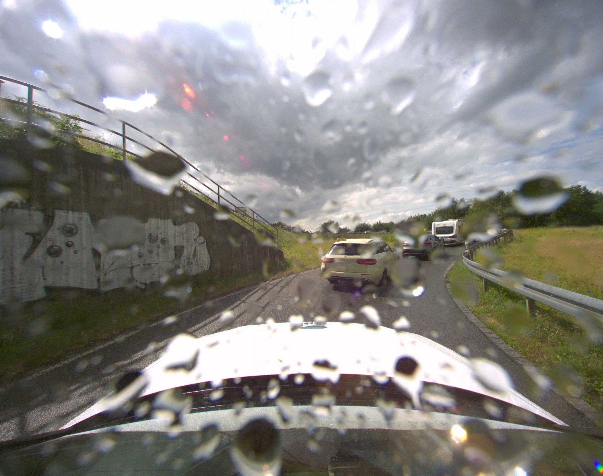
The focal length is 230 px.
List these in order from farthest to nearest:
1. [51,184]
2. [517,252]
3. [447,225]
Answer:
[447,225] > [517,252] > [51,184]

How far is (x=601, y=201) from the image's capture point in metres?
57.8

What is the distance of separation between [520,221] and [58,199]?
78.6 meters

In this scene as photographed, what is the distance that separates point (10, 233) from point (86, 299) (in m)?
1.85

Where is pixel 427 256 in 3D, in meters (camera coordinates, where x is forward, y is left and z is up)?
(13.35, -7.21, -1.13)

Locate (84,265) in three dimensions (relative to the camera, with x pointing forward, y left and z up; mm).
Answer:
(5170, 5062, -654)

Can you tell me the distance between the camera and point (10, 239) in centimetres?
410

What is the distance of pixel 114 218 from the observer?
5844 mm

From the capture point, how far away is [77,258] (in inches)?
199

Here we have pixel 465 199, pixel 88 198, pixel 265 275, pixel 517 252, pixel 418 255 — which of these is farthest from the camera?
pixel 465 199

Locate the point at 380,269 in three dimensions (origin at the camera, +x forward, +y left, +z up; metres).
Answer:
(6.36, -2.10, -0.93)

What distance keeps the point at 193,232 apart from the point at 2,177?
4.44m

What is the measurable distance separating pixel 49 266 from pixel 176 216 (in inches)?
132

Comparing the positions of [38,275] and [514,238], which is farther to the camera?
[514,238]

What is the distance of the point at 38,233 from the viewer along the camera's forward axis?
4.48 m

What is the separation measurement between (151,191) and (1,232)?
320cm

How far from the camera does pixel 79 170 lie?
5262 millimetres

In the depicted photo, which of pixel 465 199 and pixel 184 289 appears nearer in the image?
pixel 184 289

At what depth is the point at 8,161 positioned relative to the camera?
420 cm

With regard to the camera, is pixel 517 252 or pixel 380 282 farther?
pixel 517 252

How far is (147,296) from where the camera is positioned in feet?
20.5

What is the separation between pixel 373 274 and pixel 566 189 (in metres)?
79.5

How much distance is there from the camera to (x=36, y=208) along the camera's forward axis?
4.47 metres
